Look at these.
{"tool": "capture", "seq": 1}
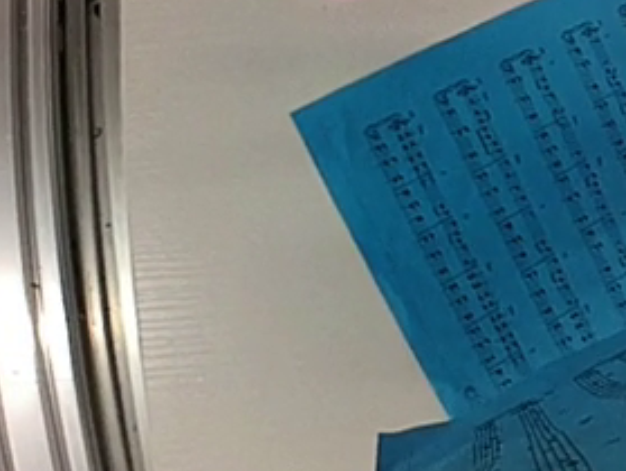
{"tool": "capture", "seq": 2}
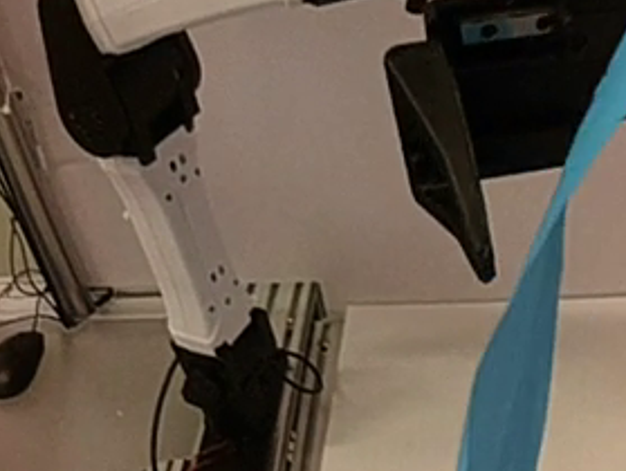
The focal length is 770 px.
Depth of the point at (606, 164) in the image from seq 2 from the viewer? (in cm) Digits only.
73.5
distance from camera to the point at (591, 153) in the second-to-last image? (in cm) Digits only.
40.3
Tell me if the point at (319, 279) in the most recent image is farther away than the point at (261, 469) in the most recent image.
Yes
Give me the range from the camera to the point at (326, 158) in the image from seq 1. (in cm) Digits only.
38.7
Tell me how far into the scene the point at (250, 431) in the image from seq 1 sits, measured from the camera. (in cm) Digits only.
38.4
